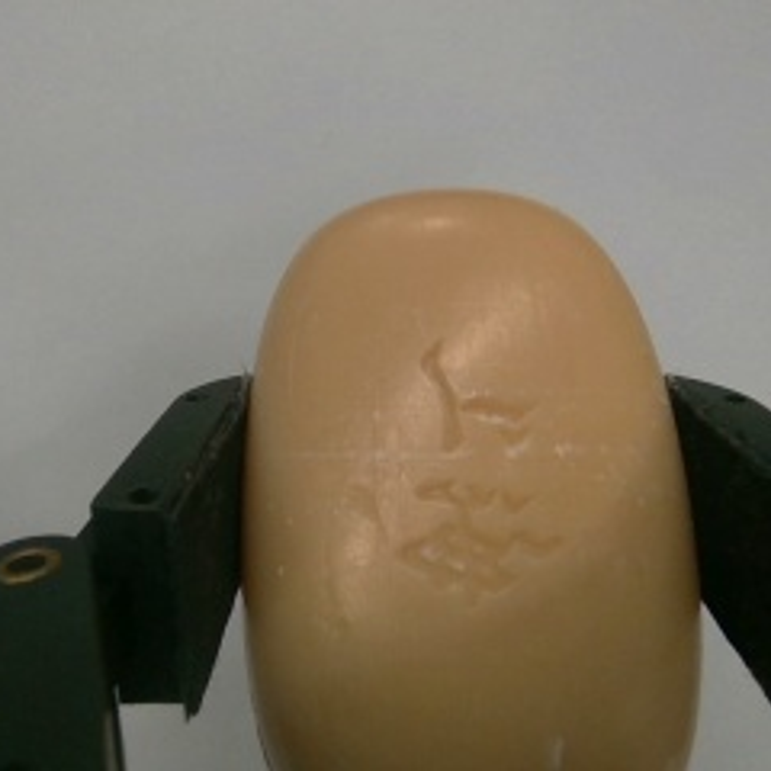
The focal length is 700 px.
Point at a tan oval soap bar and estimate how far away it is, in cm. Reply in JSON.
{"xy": [473, 589], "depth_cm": 7.3}
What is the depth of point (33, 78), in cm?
24.8
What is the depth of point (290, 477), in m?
0.081
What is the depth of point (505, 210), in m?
0.097
